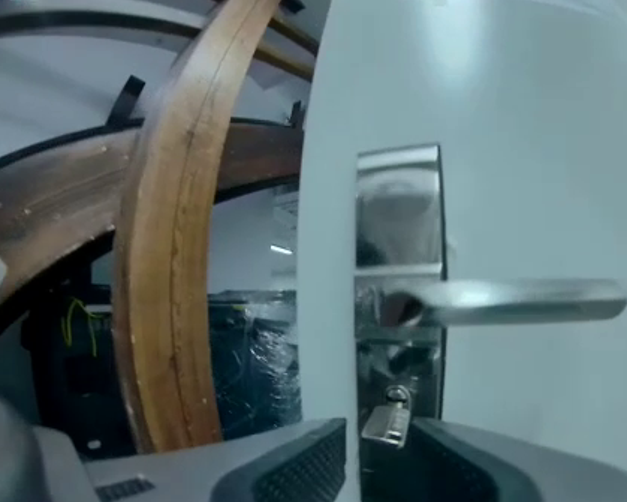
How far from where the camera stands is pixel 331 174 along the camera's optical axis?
0.624 feet

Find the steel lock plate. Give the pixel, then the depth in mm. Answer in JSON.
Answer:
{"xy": [401, 279], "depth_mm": 139}

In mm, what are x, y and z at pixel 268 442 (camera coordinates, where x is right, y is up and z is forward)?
(-22, -71, 69)

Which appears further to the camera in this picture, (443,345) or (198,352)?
(198,352)

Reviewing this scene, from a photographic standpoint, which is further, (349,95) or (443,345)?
(349,95)

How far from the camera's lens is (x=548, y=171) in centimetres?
10.6

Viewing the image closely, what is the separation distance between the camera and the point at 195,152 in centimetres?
44.4

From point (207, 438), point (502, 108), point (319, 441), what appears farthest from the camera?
point (207, 438)

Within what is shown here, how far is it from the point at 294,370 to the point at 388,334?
0.771 meters

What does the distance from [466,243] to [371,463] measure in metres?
0.182

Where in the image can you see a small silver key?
(386, 423)

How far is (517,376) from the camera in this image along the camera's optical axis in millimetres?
91

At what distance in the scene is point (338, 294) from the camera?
0.167 m

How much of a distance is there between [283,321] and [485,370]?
0.768m

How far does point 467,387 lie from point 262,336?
0.768 meters

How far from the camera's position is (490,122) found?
0.133m

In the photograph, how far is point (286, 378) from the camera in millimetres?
757

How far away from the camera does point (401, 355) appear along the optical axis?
0.421ft

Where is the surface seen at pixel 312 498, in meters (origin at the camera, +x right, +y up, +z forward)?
(-0.008, -0.095, 0.059)
